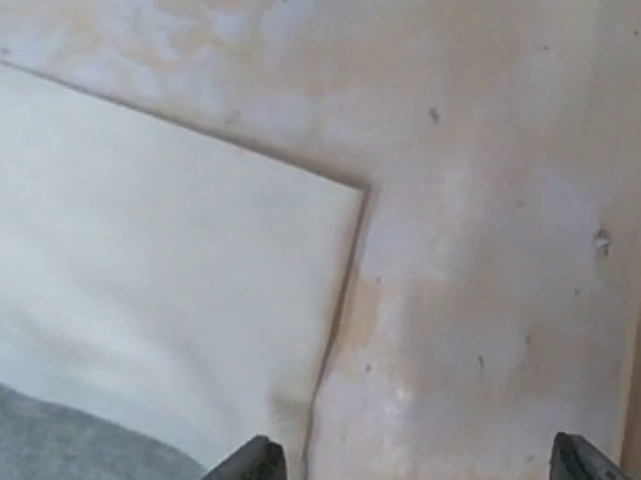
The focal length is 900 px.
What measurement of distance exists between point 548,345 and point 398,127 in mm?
57

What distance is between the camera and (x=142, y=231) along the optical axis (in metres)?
0.215

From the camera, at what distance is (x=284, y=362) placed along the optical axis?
20.7cm

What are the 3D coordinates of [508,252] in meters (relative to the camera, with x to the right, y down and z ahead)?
(0.040, 0.003, 0.190)

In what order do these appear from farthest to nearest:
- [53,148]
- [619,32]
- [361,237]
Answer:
[53,148], [361,237], [619,32]

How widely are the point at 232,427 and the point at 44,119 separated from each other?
83 millimetres

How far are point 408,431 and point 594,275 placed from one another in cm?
5.4

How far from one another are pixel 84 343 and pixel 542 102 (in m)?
0.121

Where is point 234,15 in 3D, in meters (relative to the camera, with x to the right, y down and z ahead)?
(-0.018, -0.048, 0.204)

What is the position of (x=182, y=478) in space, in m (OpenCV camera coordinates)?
(-0.033, 0.058, 0.218)

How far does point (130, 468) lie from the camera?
22.2 centimetres

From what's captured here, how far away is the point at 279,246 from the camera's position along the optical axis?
205 millimetres

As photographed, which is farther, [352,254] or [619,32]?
[352,254]

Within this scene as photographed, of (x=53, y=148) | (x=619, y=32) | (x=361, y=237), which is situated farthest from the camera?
(x=53, y=148)

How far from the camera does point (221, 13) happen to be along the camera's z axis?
20.5cm

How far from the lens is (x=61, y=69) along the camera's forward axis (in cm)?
21.8

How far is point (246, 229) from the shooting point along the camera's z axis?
0.206m

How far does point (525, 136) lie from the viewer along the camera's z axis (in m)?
0.187

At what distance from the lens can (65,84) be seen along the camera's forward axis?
218 millimetres

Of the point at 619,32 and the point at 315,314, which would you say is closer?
the point at 619,32

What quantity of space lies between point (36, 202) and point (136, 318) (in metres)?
0.036

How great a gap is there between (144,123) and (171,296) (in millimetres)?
39

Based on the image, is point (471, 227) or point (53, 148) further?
point (53, 148)
